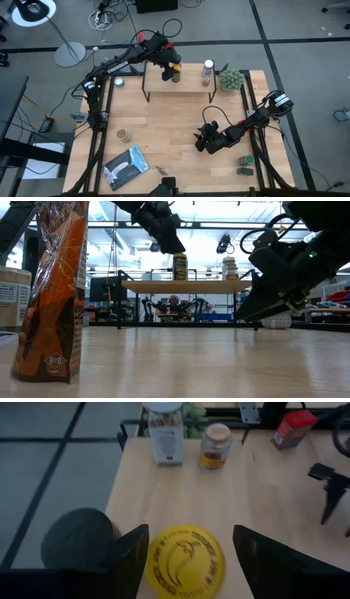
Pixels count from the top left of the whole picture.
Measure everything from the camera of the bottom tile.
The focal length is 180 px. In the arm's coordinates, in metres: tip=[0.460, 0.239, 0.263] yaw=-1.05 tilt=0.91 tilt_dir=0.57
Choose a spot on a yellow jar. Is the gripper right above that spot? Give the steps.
Yellow jar: pixel (184, 560)
Going straight down, the gripper lands at: (192, 533)
Offset right in the picture ≈ -0.006 m
Offset up in the picture ≈ -0.018 m
Picture right, in the arm's axes = (cos(yaw), sin(yaw)) = (cos(-1.05), sin(-1.05)) = (0.498, -0.867)
Picture up, in the arm's axes = (-sin(yaw), cos(yaw)) = (0.867, 0.498)
Move = offset right × picture right + offset up × picture up = -0.006 × (0.498, -0.867) + (-0.018) × (0.867, 0.498) = (-0.019, -0.004) m
New position = tip + move = (0.460, 0.239) + (-0.019, -0.004) = (0.441, 0.235) m
Distance to move = √((-0.019)² + (-0.004)²) = 0.019 m
Lined up (within 0.02 m)? 0.019 < 0.02, so yes
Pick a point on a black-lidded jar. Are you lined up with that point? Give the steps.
Black-lidded jar: pixel (76, 538)
Going straight down, the gripper lands at: (192, 533)
Offset right in the picture ≈ -0.068 m
Offset up in the picture ≈ -0.005 m
Picture right, in the arm's axes = (cos(yaw), sin(yaw)) = (cos(-1.05), sin(-1.05)) = (0.498, -0.867)
Picture up, in the arm's axes = (-sin(yaw), cos(yaw)) = (0.867, 0.498)
Move = offset right × picture right + offset up × picture up = -0.068 × (0.498, -0.867) + (-0.005) × (0.867, 0.498) = (-0.038, 0.056) m
New position = tip + move = (0.460, 0.239) + (-0.038, 0.056) = (0.422, 0.295) m
Distance to move = √((-0.038)² + 0.056²) = 0.068 m
Lined up (within 0.02 m)? 0.068 ≥ 0.02, so no
